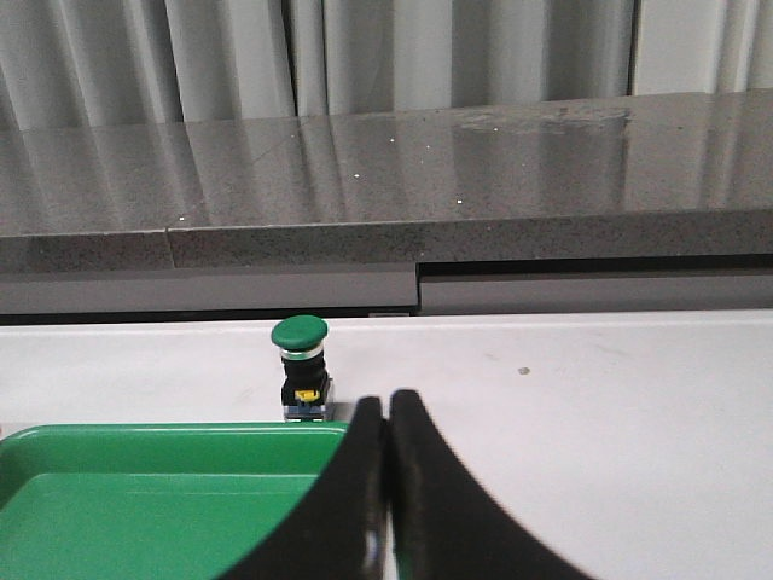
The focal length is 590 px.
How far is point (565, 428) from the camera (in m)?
0.406
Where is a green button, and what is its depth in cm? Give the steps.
Pixel: (298, 332)
Edge pixels: (272, 332), (326, 332)
Span in pixels = 326 - 272 = 54 px
Real span ≈ 3.6 cm
Depth = focal length * real span / span in pixels = 590 * 3.6 / 54 = 39.3 cm
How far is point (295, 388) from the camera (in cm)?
40.1
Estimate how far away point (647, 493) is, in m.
0.349
